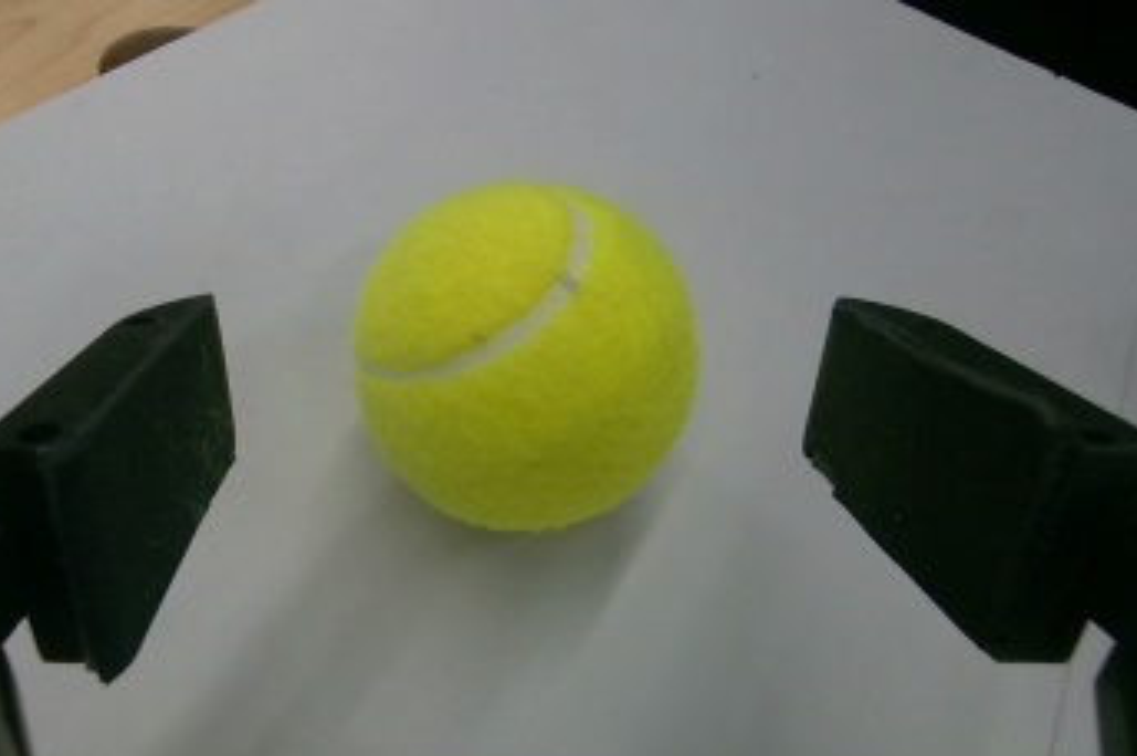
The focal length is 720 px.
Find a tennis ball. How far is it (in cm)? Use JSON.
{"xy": [525, 356], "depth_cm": 11.1}
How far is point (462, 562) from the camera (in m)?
0.150
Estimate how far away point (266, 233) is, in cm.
19.3
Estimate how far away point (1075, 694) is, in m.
0.156
